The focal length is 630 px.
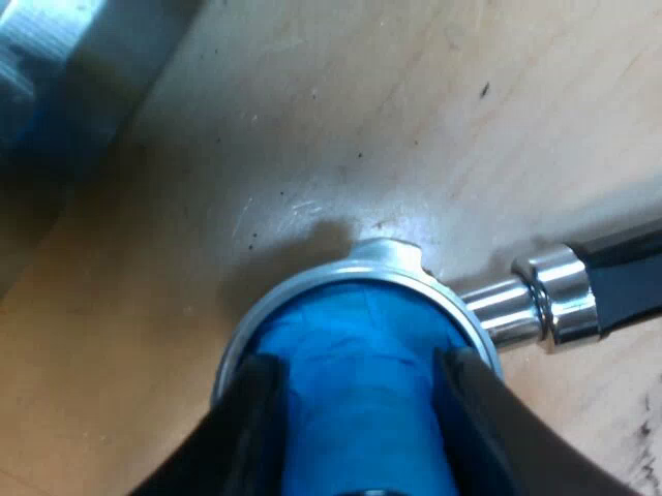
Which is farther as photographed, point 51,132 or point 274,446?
point 51,132

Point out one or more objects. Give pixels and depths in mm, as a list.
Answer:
- metal holder (391,256): 138 mm
- blue tamper (352,336): 111 mm

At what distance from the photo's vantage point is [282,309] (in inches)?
4.63

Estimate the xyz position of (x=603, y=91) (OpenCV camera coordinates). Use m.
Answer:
(0.065, -0.043, 0.156)

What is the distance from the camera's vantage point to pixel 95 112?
139 millimetres

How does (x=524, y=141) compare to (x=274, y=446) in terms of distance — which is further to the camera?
(x=524, y=141)

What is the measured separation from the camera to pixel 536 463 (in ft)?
0.261

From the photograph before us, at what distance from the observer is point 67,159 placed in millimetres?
140

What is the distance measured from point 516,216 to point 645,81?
4.7 centimetres

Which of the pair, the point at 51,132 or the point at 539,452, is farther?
the point at 51,132

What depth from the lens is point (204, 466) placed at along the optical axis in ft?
0.262

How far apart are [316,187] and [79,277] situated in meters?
0.058

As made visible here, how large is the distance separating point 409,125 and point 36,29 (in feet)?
0.275

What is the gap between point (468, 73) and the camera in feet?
0.495

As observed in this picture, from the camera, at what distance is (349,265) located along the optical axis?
0.395ft

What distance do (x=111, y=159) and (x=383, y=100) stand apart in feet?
0.209

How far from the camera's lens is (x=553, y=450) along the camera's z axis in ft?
0.271

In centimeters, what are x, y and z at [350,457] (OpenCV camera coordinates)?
(0.1, 2.6, 8.3)
